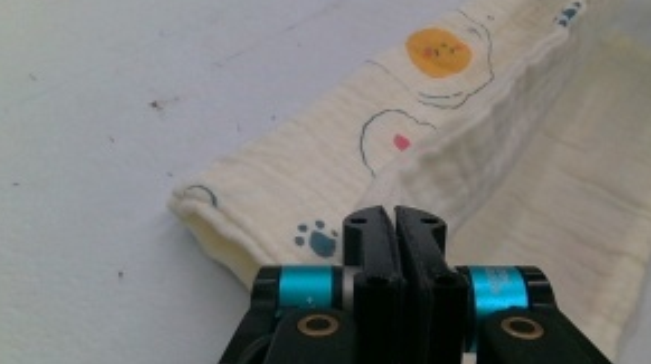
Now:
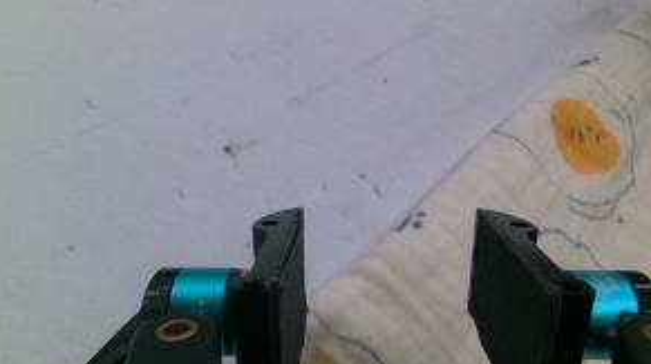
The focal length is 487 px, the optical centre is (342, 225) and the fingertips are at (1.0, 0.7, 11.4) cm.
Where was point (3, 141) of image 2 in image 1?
out of view
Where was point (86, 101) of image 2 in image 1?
[29, 76]
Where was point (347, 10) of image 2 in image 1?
out of view
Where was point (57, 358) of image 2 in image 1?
[2, 262]
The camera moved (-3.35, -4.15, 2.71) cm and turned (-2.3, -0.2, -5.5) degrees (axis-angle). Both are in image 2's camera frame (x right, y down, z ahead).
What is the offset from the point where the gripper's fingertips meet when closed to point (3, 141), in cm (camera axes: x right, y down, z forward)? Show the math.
In image 1: out of view, so can't triangulate
Depth by eye ≈ 17.0 cm
Right of the camera ≈ -12.0 cm
Down from the camera ≈ -3.0 cm
From the fingertips = (right, down, depth) − fingertips = (-12.0, -3.0, 17.0) − (1.0, 0.7, 11.4) = (-13.0, -3.7, 5.6) cm
Is that point where the fingertips would close? no
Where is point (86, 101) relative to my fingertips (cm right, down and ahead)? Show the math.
In image 1: (29, 76)
Lens distortion: small
With the camera's turn undone = (29, 76) rotated by (2.3, 0.2, 5.5) degrees = (44, 25)
Shift in y = 25 − 101 = -76 px
Pixels from centre = 25 − 225 = -200 px
Depth = (focal length × move down − pixels from centre × move ahead) / shift = (487 × (-4.15) − (-200) × 2.71) / (-76) = (-2021.05 − (-542)) / (-76) = -1479.05 / (-76) = 19.5 cm
Right of the camera ≈ -10.4 cm
Down from the camera ≈ -5.0 cm
From the fingertips = (right, down, depth) − fingertips = (-10.4, -5.0, 19.5) − (1.0, 0.7, 11.4) = (-11.4, -5.7, 8.1) cm
Is that point where the fingertips would close? no
